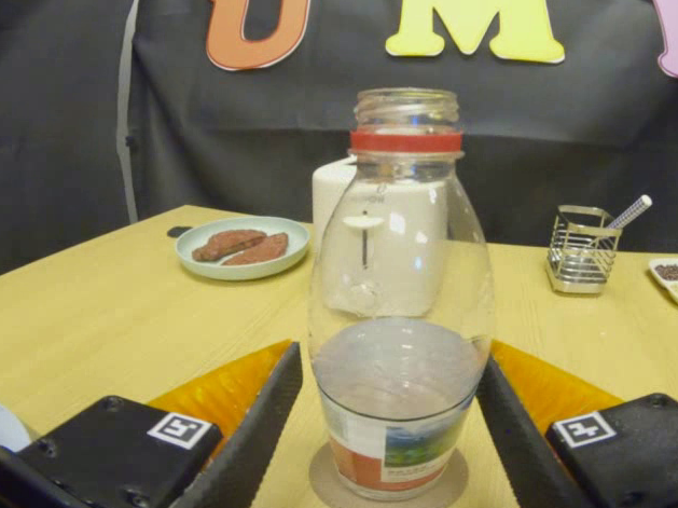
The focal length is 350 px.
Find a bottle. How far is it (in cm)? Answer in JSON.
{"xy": [400, 300], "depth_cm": 9.5}
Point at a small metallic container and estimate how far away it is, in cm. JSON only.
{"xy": [582, 248], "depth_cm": 38.8}
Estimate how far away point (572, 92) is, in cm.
54.7
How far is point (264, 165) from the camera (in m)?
0.754
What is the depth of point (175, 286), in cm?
40.4
